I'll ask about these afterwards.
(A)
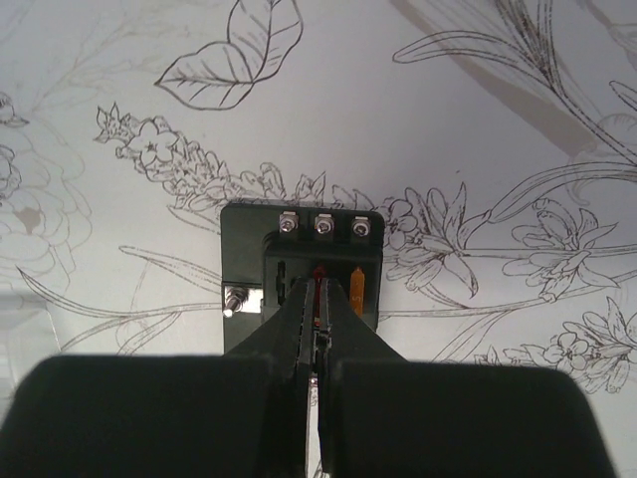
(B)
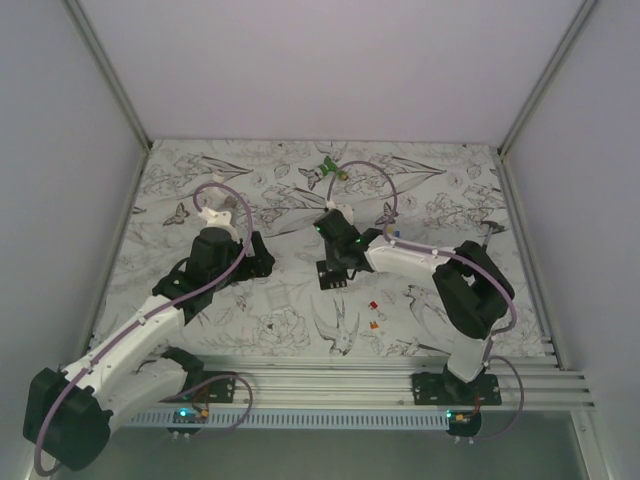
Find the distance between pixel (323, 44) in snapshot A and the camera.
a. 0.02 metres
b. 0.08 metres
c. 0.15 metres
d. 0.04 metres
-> c. 0.15 metres
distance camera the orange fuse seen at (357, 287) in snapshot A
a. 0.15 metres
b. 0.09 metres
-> a. 0.15 metres
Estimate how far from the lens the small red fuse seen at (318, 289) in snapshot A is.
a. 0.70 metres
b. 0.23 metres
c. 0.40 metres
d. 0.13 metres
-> d. 0.13 metres
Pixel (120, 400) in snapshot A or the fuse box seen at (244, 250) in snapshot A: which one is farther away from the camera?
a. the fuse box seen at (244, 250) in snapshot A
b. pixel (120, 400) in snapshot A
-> a. the fuse box seen at (244, 250) in snapshot A
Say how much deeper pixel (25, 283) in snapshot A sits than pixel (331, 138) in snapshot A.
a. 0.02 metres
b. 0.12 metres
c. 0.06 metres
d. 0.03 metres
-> d. 0.03 metres
